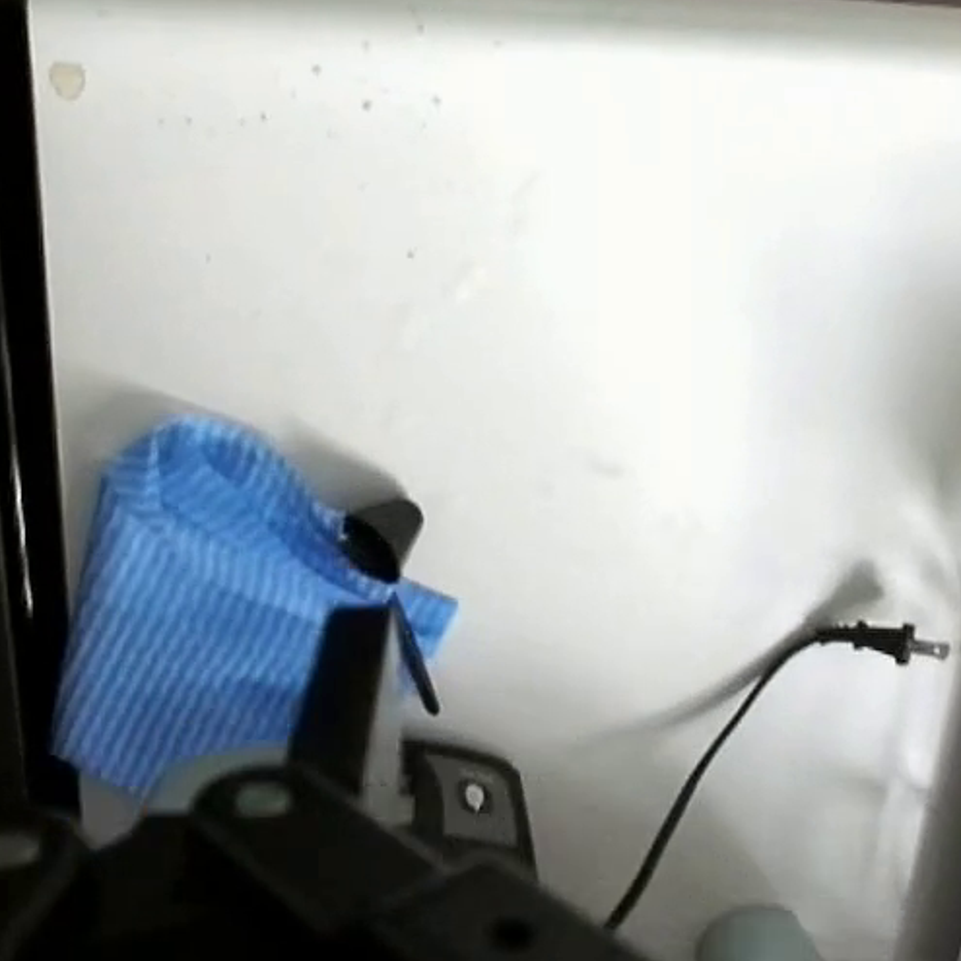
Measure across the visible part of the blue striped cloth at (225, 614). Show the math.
Real size ≈ 14.9 cm
Endpoints: (88, 775), (322, 503)
Size in pixels = √((322 - 88)² + (775 - 503)²) = 359 px
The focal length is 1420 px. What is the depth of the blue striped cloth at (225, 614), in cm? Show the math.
Distance = focal length × real size / size in pixels = 1420 × 14.9 / 359 = 58.9 cm
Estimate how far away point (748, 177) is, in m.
0.536
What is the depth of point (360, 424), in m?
0.555
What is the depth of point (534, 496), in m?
0.581
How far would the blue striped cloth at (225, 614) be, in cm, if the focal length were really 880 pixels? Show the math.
Distance = focal length × real size / size in pixels = 880 × 14.9 / 359 = 36.5 cm
